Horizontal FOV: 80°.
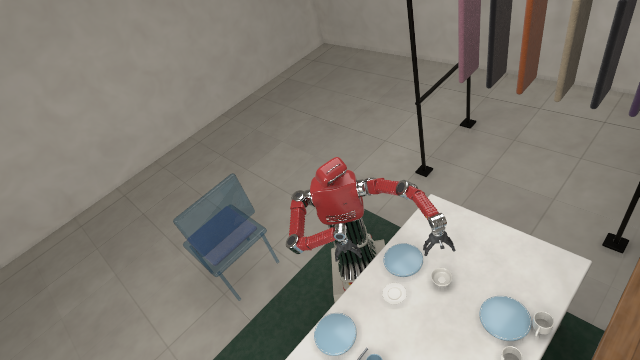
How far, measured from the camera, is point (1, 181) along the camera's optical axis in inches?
169.83

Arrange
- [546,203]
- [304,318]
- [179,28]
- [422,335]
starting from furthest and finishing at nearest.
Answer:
[179,28] → [546,203] → [304,318] → [422,335]

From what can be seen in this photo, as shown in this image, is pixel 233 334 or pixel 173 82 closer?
pixel 233 334

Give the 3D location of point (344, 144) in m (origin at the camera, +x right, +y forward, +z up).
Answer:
(0.303, 4.685, 0.439)

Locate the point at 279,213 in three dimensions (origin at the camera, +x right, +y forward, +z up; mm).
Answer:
(-438, 4101, -362)

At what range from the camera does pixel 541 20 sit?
2778 millimetres

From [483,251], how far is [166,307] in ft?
9.36

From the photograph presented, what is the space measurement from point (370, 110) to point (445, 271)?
10.376 feet

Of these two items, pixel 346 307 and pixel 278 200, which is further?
pixel 278 200

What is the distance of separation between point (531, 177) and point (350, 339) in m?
2.53

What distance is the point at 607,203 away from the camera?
3.21 meters

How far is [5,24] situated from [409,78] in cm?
474.7

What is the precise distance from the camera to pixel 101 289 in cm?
395.0

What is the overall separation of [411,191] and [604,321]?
1.75 metres

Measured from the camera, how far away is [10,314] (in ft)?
13.18

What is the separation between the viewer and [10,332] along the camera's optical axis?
12.586ft

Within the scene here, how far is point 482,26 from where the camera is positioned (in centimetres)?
474.1

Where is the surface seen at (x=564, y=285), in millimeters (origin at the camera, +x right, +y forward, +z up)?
(1338, 2076, -577)

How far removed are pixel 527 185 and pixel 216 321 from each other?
309.8cm

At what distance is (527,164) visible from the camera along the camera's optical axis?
3.73 m

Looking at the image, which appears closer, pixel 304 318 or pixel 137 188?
pixel 304 318

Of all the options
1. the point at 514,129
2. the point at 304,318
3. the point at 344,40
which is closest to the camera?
the point at 304,318

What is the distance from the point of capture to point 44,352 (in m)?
3.55
